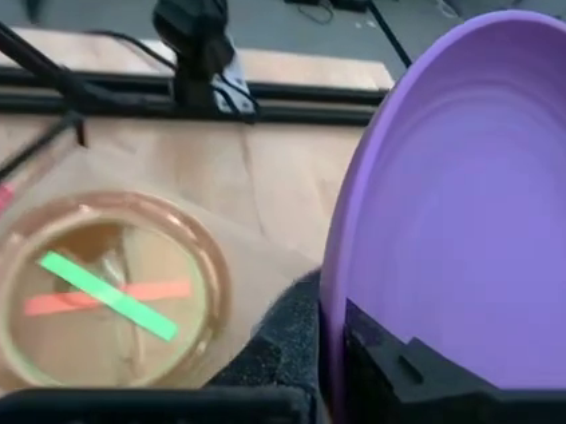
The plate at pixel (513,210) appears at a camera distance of 16 centimeters.
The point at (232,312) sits 29 centimeters from the camera.
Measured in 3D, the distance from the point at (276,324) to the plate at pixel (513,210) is 12 centimeters.
